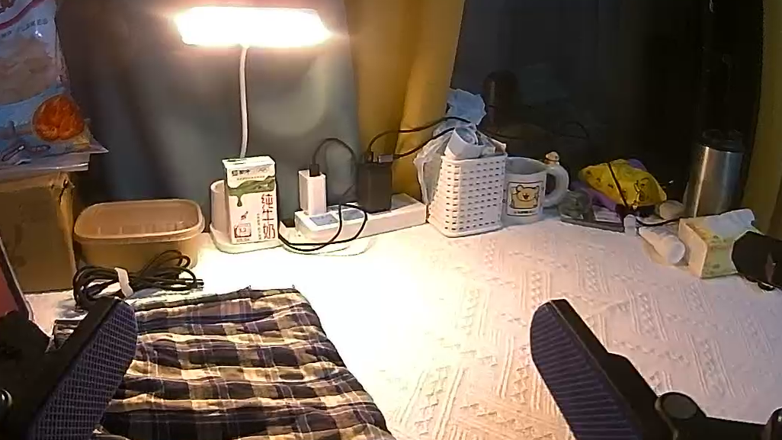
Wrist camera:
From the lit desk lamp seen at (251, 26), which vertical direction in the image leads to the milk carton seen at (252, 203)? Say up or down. down
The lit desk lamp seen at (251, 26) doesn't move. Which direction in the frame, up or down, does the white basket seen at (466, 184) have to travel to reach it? up
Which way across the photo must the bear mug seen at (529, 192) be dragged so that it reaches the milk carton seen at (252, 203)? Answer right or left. left
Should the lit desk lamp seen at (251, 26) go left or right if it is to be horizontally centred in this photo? right
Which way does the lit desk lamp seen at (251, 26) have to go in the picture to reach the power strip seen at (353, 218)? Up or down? down
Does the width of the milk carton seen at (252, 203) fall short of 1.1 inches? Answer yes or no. no
